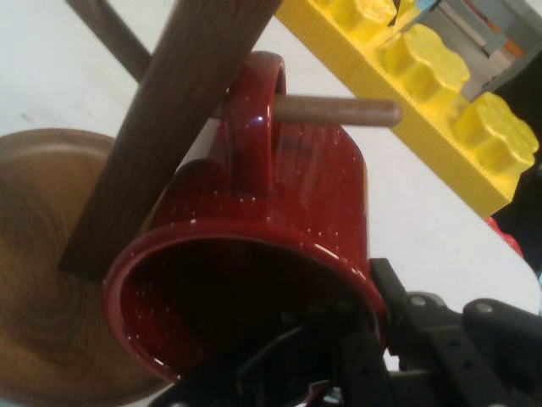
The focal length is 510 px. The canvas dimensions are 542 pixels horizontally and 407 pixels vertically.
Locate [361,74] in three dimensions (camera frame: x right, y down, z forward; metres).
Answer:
(0.134, -0.193, 0.769)

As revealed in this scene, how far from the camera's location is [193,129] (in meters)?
0.167

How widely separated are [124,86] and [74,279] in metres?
0.156

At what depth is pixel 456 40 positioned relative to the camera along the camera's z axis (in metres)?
2.478

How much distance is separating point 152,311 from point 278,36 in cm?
36.4

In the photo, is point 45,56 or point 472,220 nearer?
point 45,56

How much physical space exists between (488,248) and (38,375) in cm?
39.9

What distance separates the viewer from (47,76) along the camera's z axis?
0.317 m

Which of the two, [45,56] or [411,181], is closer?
[45,56]

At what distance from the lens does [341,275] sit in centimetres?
13.9

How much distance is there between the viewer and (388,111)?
6.43 inches

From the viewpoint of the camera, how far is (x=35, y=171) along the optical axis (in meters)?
0.256

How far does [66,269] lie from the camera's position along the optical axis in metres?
0.237

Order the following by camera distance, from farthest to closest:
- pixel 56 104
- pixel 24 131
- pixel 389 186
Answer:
pixel 389 186 → pixel 56 104 → pixel 24 131

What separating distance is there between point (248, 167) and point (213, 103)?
0.031 m

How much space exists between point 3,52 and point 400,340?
290 mm

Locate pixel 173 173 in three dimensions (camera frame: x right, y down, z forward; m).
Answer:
(-0.035, -0.011, 0.183)

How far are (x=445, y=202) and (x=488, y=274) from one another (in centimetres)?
7.5

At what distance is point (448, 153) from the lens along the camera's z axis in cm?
76.4

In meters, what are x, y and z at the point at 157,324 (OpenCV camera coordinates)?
(-0.041, 0.044, 0.185)

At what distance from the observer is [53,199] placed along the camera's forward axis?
10.01 inches

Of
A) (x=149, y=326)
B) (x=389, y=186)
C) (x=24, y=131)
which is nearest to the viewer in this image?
(x=149, y=326)

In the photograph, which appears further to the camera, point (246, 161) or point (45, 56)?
point (45, 56)
